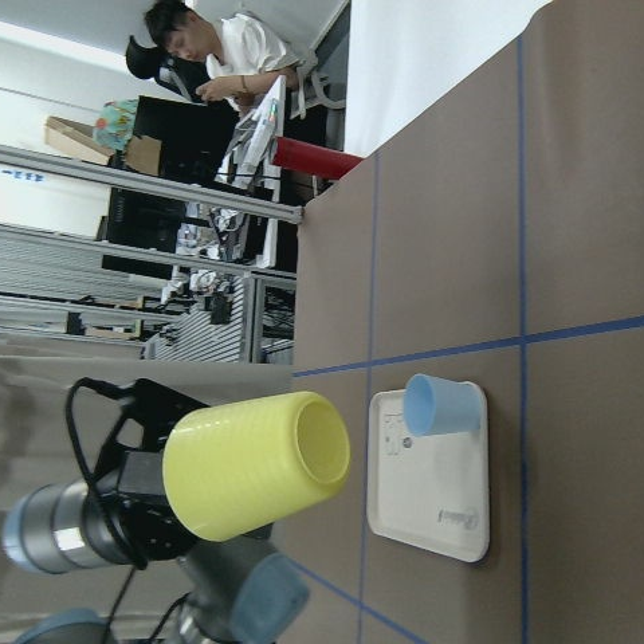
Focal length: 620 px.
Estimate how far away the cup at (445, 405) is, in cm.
79.9
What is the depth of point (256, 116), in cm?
235.9
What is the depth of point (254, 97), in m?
2.471
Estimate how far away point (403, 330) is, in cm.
99.1
